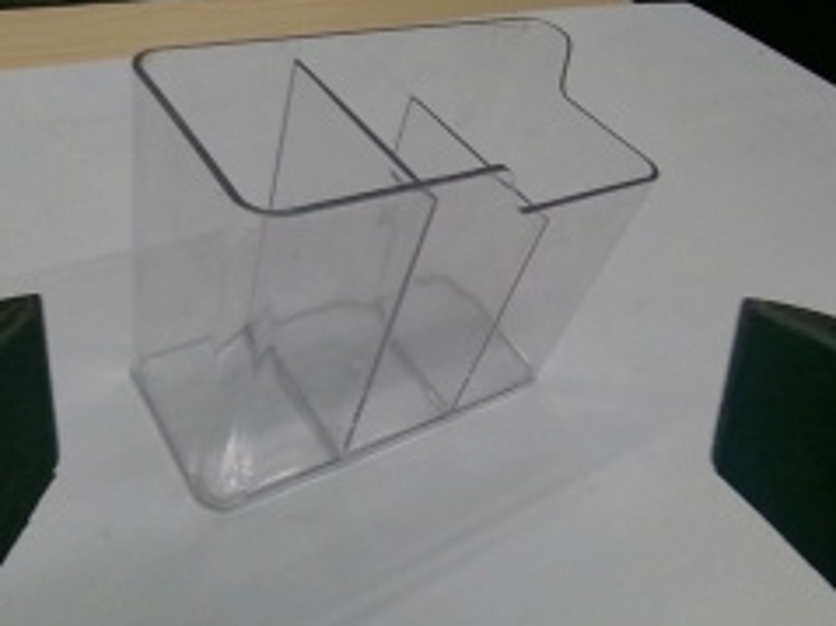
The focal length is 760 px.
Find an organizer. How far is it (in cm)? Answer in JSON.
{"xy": [390, 194], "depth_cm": 14.6}
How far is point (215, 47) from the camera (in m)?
0.173
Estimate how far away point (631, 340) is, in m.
0.286
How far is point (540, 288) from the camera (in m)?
0.210
